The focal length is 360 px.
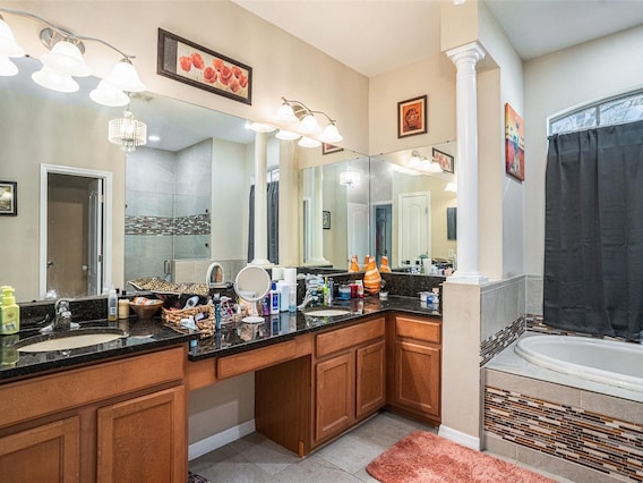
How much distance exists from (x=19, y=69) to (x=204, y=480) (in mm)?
2219

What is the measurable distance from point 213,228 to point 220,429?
1.30 metres

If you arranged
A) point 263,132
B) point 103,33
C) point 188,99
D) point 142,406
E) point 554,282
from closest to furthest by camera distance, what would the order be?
1. point 142,406
2. point 103,33
3. point 188,99
4. point 263,132
5. point 554,282

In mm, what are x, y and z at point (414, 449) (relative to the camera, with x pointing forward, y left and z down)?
(2297, -593, 1318)

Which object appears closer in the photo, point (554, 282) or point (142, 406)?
point (142, 406)

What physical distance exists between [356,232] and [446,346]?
4.55ft

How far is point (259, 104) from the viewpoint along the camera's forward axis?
261 cm

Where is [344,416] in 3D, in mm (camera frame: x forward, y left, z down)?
(2402, -154, 1159)

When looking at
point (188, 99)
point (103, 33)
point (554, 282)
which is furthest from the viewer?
point (554, 282)

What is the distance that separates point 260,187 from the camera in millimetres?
2644

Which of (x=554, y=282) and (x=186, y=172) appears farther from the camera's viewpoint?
(x=554, y=282)

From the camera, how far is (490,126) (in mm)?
2703

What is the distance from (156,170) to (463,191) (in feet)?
6.56

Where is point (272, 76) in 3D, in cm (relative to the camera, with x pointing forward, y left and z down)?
(268, 36, -122)

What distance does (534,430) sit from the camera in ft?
7.09

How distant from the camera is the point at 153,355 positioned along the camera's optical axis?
1495 mm

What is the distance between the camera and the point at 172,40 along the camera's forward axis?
211 centimetres

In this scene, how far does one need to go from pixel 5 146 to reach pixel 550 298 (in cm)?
383

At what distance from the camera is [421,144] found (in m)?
3.26

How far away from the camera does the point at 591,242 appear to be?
2.93 meters

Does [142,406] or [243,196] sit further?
[243,196]

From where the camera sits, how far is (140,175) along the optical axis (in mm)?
2050

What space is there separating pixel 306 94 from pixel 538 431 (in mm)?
2836
